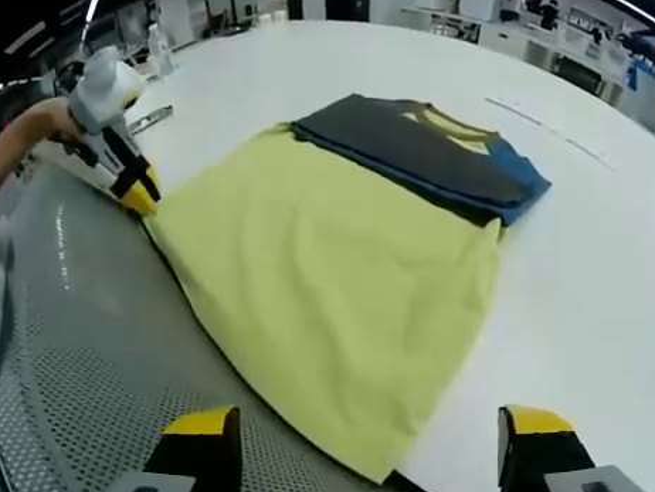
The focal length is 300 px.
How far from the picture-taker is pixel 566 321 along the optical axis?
0.19 meters

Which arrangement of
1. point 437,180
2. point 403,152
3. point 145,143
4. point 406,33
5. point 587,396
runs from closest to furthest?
point 587,396, point 437,180, point 403,152, point 145,143, point 406,33

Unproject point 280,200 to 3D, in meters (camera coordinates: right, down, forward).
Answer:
(-0.050, -0.047, 0.307)

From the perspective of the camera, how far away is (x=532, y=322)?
19.4 cm

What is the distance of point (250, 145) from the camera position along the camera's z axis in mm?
392

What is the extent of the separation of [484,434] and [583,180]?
15.17 inches

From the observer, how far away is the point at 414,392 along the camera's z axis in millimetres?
172

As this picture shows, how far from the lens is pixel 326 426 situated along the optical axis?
0.542 ft

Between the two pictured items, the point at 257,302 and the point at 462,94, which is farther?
the point at 462,94

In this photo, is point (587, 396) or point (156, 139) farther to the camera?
point (156, 139)

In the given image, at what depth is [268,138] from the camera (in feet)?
1.31

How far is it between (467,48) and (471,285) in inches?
38.26

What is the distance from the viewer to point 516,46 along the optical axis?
1.53 meters

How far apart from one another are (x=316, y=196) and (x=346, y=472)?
24.8 centimetres

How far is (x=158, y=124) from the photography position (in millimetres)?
528

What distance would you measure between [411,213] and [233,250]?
6.73 inches

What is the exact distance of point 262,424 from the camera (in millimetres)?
171

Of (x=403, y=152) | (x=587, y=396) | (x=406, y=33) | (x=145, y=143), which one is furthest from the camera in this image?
(x=406, y=33)

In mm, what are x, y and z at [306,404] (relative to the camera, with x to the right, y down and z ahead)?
(-16, 103, 176)

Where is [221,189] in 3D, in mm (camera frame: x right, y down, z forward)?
(-124, -67, 332)

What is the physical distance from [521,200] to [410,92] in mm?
325

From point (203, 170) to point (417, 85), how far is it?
41.9cm

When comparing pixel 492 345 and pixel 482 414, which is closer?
pixel 482 414
